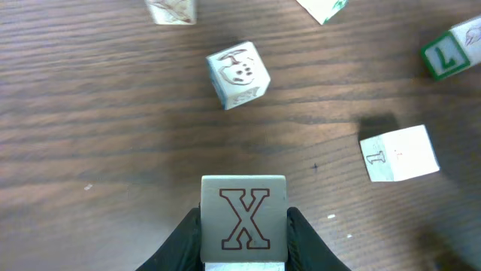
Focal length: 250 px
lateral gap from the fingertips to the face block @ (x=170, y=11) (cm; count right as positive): -5.3
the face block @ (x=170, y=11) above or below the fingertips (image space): above
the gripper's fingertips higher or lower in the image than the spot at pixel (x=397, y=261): higher
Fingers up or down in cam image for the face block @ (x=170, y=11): up
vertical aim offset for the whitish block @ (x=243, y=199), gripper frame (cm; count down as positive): -1.6
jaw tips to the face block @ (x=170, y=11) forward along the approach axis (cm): 13.2
